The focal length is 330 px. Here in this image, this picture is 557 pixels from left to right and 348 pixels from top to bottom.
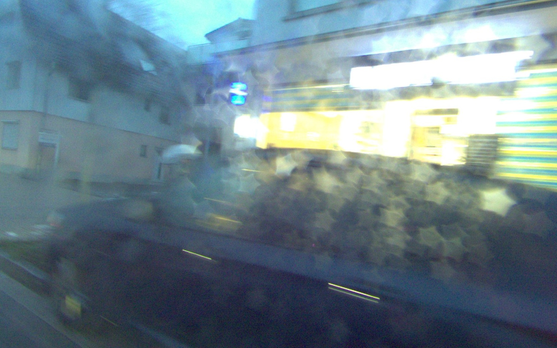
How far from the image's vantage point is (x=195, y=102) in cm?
2149

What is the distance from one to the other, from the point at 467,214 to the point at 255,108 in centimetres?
648

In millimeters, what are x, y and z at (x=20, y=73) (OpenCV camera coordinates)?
(-11506, -4325, 15351)

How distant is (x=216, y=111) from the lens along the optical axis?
20.4 m

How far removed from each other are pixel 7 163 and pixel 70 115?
363 cm

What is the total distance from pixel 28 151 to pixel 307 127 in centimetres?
1327

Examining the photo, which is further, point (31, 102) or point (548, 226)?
point (31, 102)

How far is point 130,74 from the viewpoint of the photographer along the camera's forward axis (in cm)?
483

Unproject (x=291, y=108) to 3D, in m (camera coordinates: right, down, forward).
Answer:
(0.29, -1.35, 7.17)

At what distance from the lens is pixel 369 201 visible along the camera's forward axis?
1.71 m

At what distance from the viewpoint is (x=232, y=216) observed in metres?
2.81

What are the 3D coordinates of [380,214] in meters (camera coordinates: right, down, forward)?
(0.52, 0.20, 1.65)

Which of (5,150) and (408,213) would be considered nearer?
(408,213)

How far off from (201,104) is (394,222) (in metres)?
20.5

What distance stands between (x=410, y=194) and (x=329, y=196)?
0.41 meters

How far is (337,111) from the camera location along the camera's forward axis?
651 centimetres

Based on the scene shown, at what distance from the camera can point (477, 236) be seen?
138 cm

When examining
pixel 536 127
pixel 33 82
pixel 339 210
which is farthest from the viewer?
pixel 33 82

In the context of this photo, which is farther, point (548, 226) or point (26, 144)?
point (26, 144)

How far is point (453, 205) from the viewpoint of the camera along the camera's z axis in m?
1.55

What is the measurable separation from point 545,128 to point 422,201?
435cm

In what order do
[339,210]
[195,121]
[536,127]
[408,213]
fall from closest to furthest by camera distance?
[408,213]
[339,210]
[536,127]
[195,121]

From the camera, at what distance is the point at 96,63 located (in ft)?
15.2
